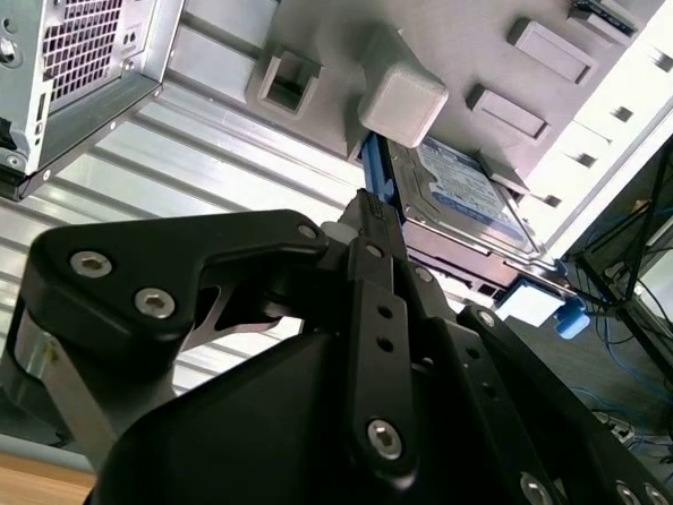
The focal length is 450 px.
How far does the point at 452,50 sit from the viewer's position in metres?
0.29

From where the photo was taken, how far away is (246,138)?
1.101ft

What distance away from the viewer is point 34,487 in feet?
2.48

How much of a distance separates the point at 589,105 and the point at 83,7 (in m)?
0.32

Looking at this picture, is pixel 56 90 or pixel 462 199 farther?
pixel 462 199

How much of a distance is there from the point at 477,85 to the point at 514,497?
0.29 m

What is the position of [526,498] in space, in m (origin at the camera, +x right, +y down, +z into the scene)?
(0.027, 0.035, 0.063)

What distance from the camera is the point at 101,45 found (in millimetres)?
225

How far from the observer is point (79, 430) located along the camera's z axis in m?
0.07

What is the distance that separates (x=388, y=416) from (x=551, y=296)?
0.17 meters

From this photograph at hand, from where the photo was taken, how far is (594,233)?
50.98 inches

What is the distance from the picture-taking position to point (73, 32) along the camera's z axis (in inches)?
7.49

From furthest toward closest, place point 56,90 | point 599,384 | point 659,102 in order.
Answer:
1. point 599,384
2. point 659,102
3. point 56,90

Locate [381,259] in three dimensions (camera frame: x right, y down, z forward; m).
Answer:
(0.012, 0.002, 0.119)

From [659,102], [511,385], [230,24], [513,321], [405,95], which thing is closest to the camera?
[511,385]

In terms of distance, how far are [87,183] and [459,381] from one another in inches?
14.10

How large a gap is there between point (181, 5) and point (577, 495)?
0.31 meters

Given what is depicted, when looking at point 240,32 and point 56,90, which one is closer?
point 56,90

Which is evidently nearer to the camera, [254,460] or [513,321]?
[254,460]

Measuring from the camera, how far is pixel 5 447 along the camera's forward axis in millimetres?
732

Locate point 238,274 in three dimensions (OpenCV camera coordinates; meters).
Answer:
(-0.022, 0.005, 0.099)

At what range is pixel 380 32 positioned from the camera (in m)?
0.28

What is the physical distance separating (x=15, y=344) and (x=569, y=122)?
0.35 m
